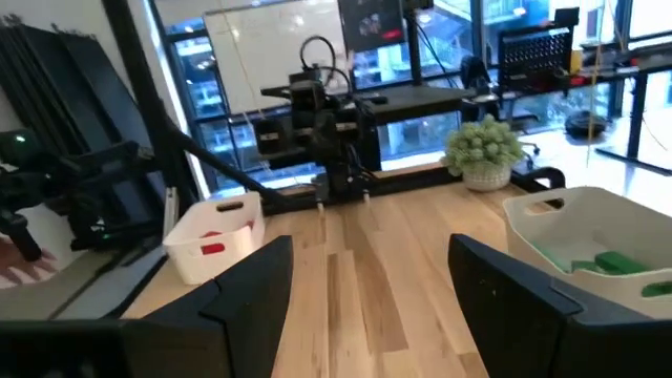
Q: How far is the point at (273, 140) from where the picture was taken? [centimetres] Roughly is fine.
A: Roughly 60 centimeters
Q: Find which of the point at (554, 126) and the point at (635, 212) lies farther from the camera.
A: The point at (554, 126)
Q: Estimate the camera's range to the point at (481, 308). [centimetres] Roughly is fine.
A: Roughly 9 centimeters
